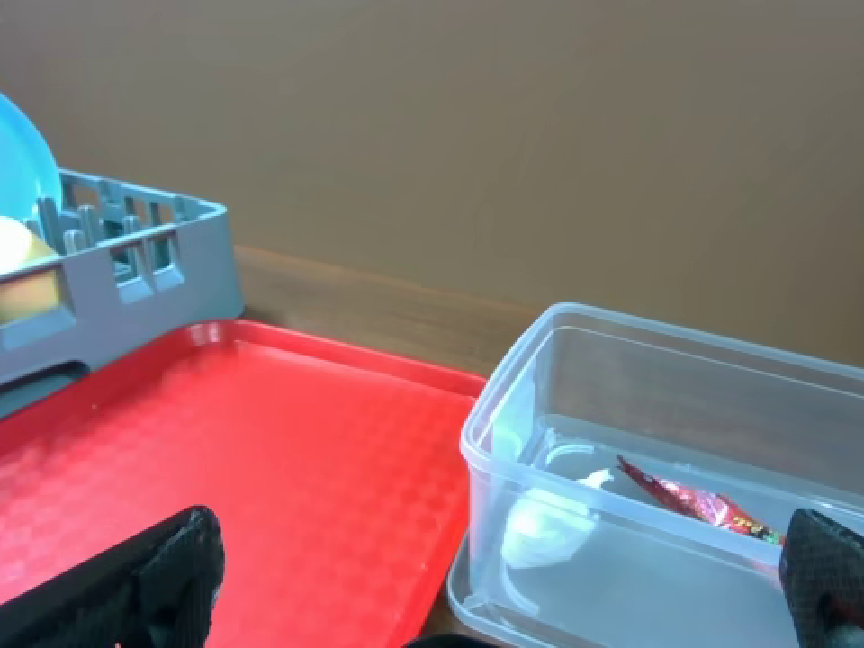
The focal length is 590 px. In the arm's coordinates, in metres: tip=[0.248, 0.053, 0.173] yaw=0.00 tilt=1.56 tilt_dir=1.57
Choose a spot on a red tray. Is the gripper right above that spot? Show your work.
Red tray: at (261, 422)
Spot straight below the gripper: below the picture
Gap right in the picture: about -0.152 m
Gap up in the picture: about 0.268 m
Picture right, in the arm's axes = (cos(yaw), sin(yaw)) = (cos(0.00), sin(0.00)) = (1.000, 0.000)
Picture up, in the arm's axes = (-sin(yaw), cos(yaw)) = (0.000, 1.000)
Move = gap right * picture right + gap up * picture up = -0.152 * (1.000, 0.000) + 0.268 * (0.000, 1.000) = (-0.152, 0.268) m
New position = tip + move = (0.248, 0.053) + (-0.152, 0.268) = (0.096, 0.321) m
Distance to move = sqrt((-0.152)^2 + 0.268^2) = 0.308 m
Lined up (within 0.02 m)? 0.308 >= 0.02, so no
